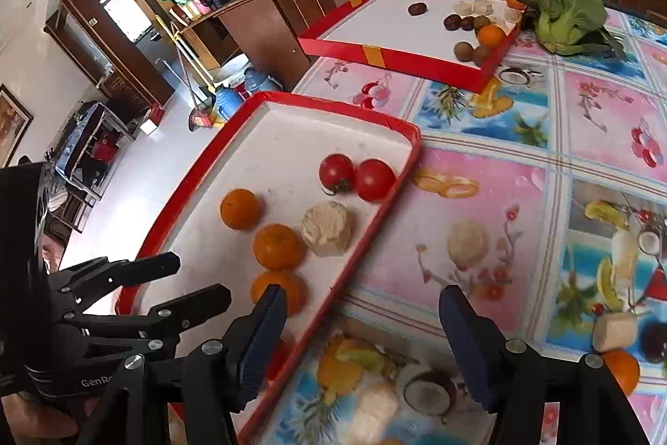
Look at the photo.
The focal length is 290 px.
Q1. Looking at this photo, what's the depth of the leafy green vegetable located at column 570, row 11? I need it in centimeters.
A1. 19.4cm

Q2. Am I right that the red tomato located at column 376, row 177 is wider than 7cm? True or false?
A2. false

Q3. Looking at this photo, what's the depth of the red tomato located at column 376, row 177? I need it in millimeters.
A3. 207mm

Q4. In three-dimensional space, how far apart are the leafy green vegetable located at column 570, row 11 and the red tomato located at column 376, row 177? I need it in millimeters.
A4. 291mm

